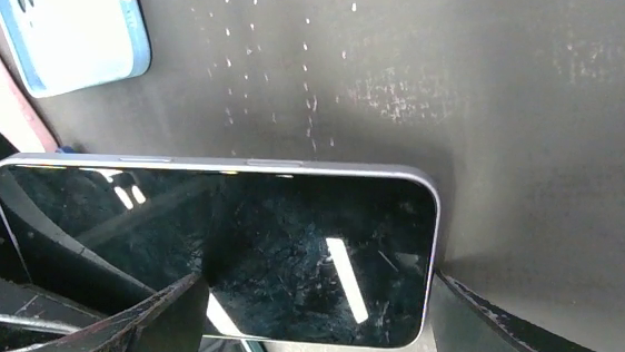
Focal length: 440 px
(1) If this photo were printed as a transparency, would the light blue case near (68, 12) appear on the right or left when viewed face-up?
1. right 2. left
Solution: 2
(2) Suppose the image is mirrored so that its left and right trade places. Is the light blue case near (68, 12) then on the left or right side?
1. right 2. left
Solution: 1
